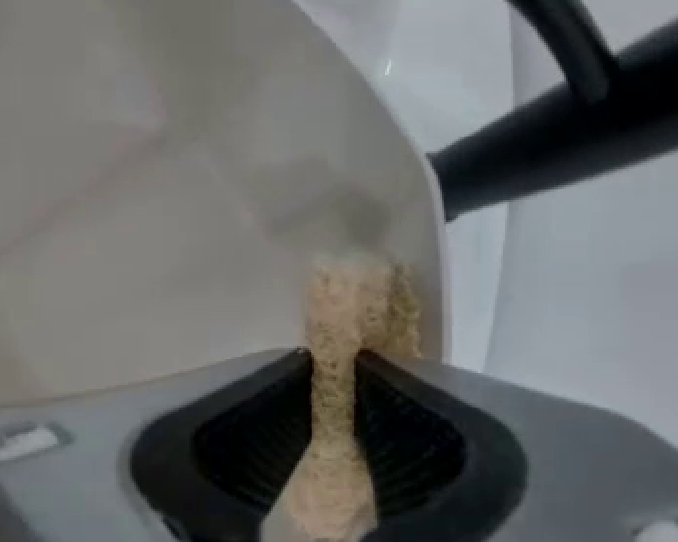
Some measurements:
Prompt: Is the spot at pixel (576,52) further back in the scene than the spot at pixel (315,452)? Write 1 for yes and 0 for no.
Response: 0

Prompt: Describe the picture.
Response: A gripper with black fingers holds a tan, rough-textured sponge against the inside of a cream-coloured pan with a black handle, with a pale surface behind it.

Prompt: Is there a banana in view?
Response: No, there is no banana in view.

Prompt: Which one is deeper in the image, the spot at pixel (392,12) or the small tan scrubbing sponge at (346,309)?
Response: the spot at pixel (392,12)

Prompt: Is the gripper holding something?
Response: Yes, it is.

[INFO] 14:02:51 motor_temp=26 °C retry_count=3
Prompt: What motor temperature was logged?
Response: 26 °C

